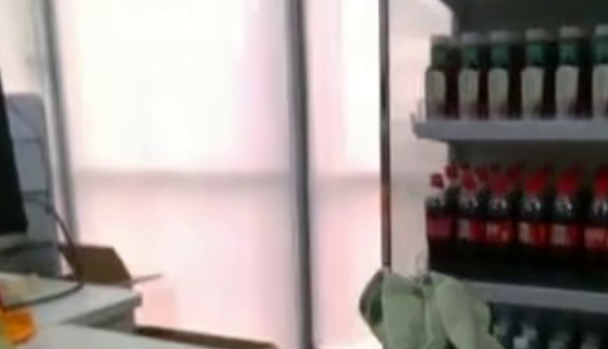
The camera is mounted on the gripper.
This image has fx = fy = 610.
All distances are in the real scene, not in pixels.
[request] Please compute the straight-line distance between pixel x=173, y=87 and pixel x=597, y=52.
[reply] 1.69 m or so.
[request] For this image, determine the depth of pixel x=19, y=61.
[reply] It's roughly 2.90 m from the lens.
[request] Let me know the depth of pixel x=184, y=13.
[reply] Pixel x=184, y=13 sits about 2.42 m away.
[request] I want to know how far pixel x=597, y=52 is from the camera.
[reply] The camera is 1.18 m from pixel x=597, y=52.
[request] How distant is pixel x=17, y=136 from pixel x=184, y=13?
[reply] ~0.92 m
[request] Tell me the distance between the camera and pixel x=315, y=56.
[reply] Maybe 2.17 m.
